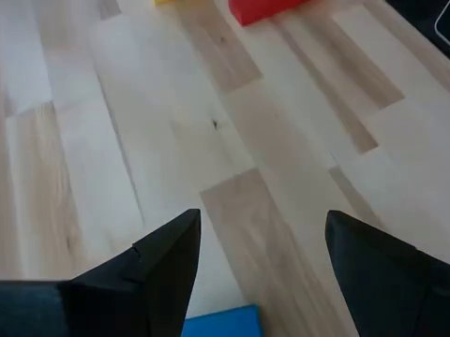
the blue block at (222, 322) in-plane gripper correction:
left by 2 cm, down by 8 cm
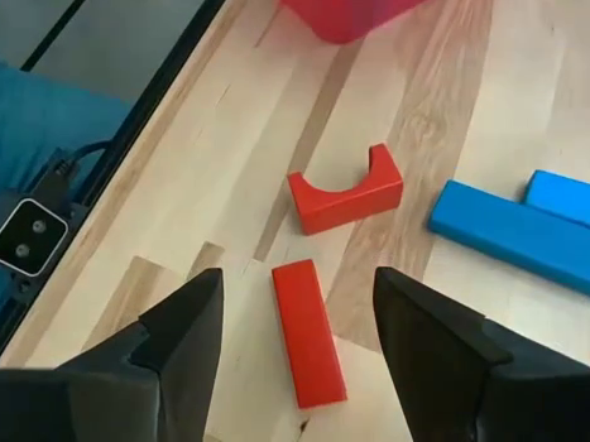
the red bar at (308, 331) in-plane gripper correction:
right by 2 cm, down by 8 cm
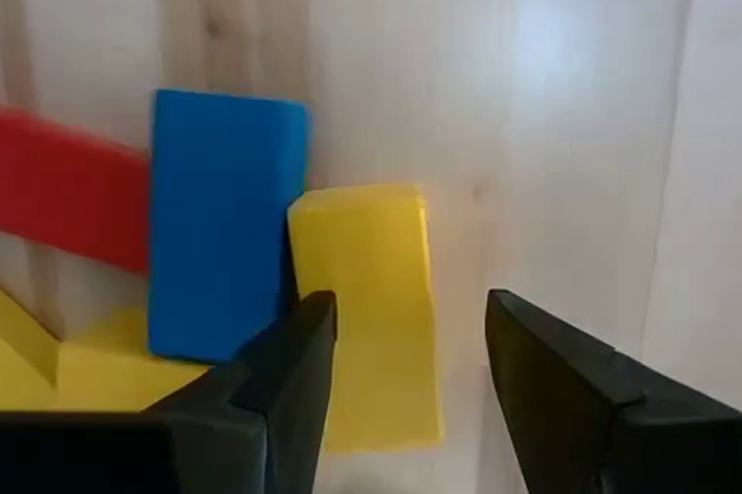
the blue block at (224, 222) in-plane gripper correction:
left by 4 cm, up by 2 cm
